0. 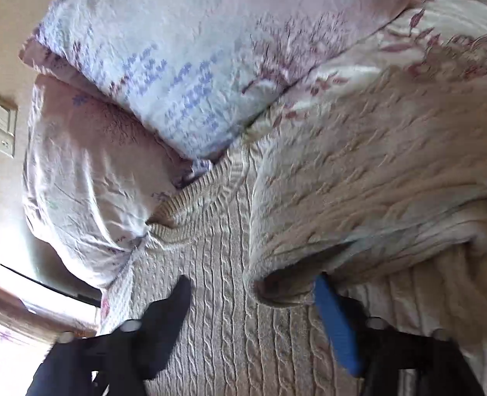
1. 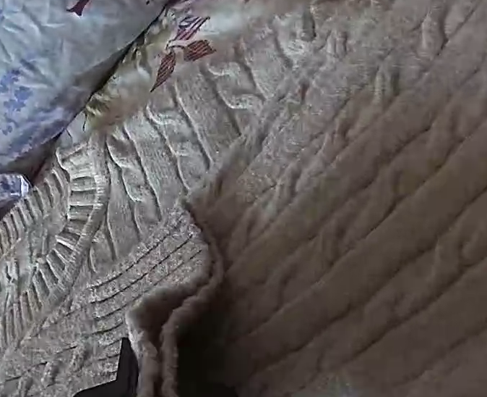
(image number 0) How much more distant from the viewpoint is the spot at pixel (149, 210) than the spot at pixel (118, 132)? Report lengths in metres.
0.052
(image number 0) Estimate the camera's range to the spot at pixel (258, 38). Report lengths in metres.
0.191
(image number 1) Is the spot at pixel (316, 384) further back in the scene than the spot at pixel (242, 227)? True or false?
False.
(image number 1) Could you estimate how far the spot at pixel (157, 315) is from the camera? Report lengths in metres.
0.113
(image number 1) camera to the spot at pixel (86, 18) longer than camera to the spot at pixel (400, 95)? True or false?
True.
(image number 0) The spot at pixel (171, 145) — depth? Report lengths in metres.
0.317
